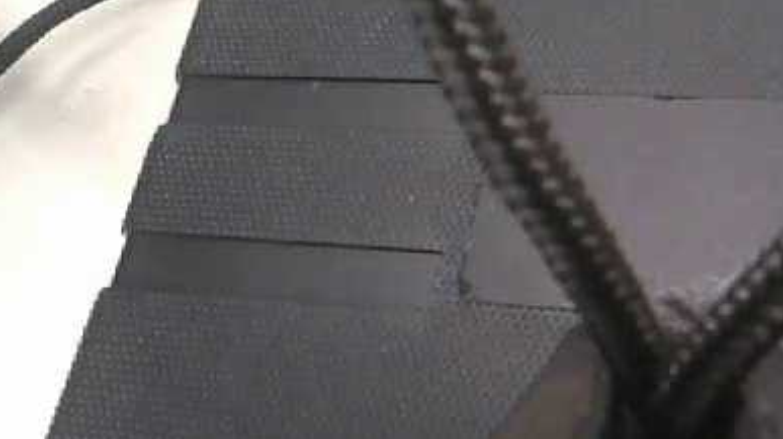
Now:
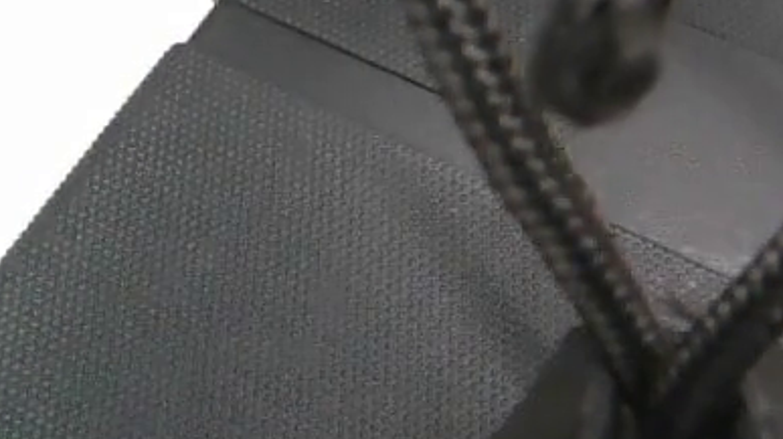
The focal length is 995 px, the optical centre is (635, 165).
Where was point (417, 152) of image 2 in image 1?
[337, 307]
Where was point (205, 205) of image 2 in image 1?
[167, 426]
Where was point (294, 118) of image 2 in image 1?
[221, 317]
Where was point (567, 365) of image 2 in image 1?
on the gripper
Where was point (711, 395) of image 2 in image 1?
on the gripper
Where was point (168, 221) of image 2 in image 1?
out of view
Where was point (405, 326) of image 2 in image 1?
out of view
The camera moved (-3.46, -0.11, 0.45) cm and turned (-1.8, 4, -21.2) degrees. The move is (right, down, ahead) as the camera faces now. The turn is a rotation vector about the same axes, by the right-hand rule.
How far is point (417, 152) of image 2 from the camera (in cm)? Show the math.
Same point in image 1: (337, 307)
Lens distortion: small
Corrected for the turn = (337, 307) rotated by (1.8, -4, 21.2) degrees = (235, 146)
Disparity in x = 235 - 417 = -182 px
Pixels from centre = 235 - 635 = -400 px
Depth = (focal length * move right - pixels from centre * move ahead) / disparity = (995 * (-3.46) - (-400) * 0.45) / (-182) = (-3442.7 - (-180)) / (-182) = -3262.7 / (-182) = 17.9 cm
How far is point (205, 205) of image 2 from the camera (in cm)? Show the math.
Same point in image 1: (167, 426)
Lens distortion: small
Corrected for the turn = (167, 426) rotated by (1.8, -4, 21.2) degrees = (23, 198)
Disparity in x = 23 - 205 = -182 px
Pixels from centre = 23 - 635 = -612 px
Depth = (focal length * move right - pixels from centre * move ahead) / disparity = (995 * (-3.46) - (-612) * 0.45) / (-182) = (-3442.7 - (-275.4)) / (-182) = -3167.3 / (-182) = 17.4 cm
